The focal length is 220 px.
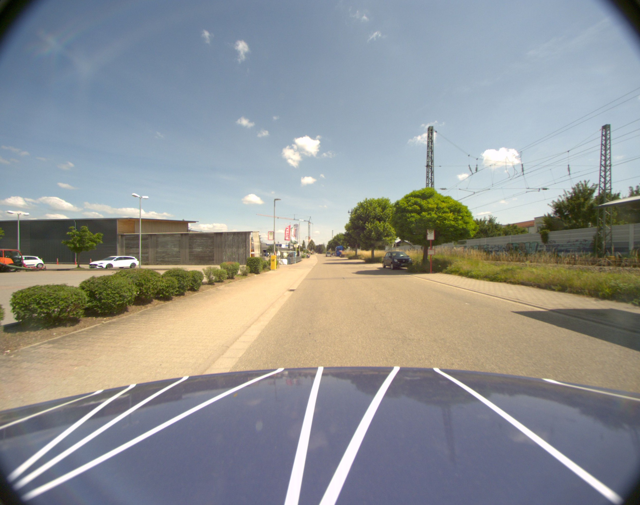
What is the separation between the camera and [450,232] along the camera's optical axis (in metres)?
13.9

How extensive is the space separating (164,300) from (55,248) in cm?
5021

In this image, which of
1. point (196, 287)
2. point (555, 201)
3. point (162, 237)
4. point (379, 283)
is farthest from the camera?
point (162, 237)

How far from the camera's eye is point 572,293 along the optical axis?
7206mm

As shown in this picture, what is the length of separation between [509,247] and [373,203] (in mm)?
20955

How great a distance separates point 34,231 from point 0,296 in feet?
157

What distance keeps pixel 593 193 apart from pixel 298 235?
139 feet

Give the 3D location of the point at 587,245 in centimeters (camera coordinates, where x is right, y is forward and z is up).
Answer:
(2724, 2304, 96)

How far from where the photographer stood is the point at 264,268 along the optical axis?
18.2 m

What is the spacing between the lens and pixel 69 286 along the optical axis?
10676 mm

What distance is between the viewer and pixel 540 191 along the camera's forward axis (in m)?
20.5

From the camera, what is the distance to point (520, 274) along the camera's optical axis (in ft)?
32.2

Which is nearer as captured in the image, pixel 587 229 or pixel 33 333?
pixel 33 333

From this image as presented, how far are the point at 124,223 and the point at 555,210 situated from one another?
62045 millimetres

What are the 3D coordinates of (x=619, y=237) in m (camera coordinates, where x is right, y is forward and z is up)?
(27.16, 20.50, 1.63)

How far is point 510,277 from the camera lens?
10001mm

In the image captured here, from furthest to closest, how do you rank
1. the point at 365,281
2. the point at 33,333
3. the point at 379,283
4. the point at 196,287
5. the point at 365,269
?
the point at 365,269 > the point at 365,281 > the point at 379,283 > the point at 196,287 > the point at 33,333

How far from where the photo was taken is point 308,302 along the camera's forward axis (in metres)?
7.85

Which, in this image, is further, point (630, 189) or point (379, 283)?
point (630, 189)

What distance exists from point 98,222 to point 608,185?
63656mm

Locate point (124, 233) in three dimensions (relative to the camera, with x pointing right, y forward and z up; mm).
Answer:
(-32000, 36544, 3468)

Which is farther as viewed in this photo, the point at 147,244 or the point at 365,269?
the point at 147,244

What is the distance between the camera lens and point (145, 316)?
18.6 ft
